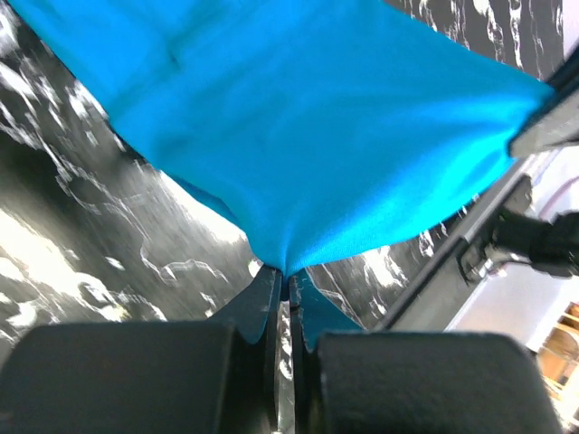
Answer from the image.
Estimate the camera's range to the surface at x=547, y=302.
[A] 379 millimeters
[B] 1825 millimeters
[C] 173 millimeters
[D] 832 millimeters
D
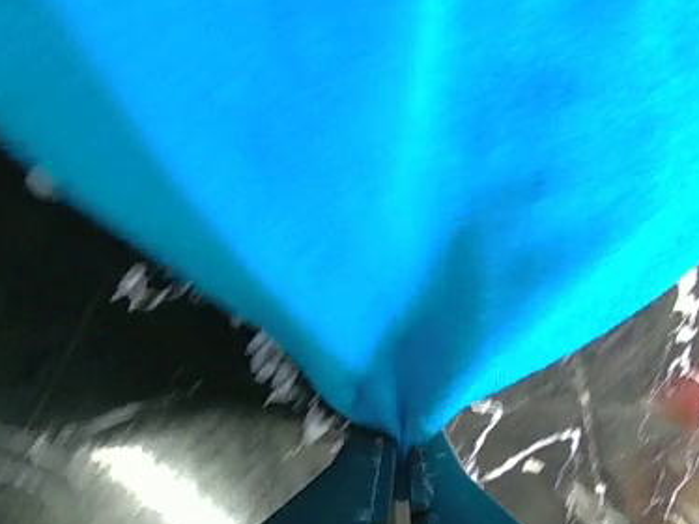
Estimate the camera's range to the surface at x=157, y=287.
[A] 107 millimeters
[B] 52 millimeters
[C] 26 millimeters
A
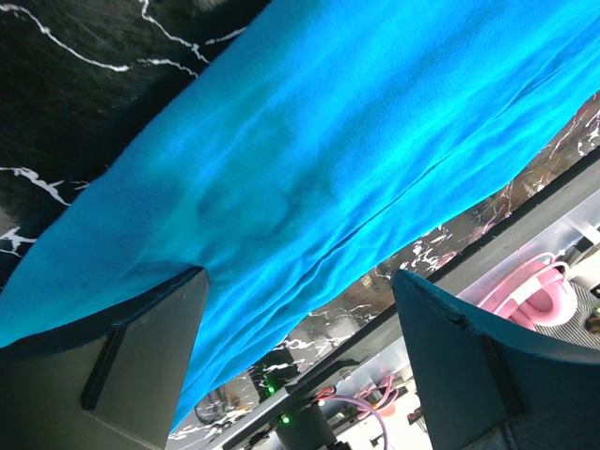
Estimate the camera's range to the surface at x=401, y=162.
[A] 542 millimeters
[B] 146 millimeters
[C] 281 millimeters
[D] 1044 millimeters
B
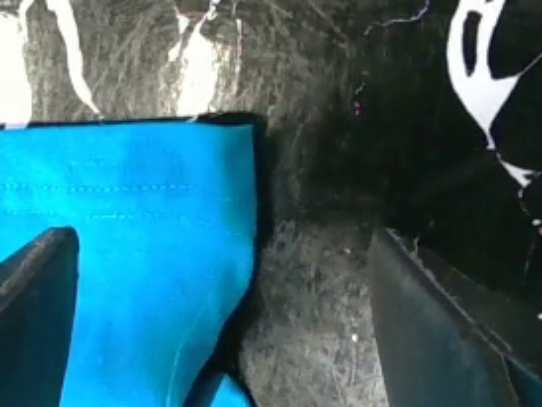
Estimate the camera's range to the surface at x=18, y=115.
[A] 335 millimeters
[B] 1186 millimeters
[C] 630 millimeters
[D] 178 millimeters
D
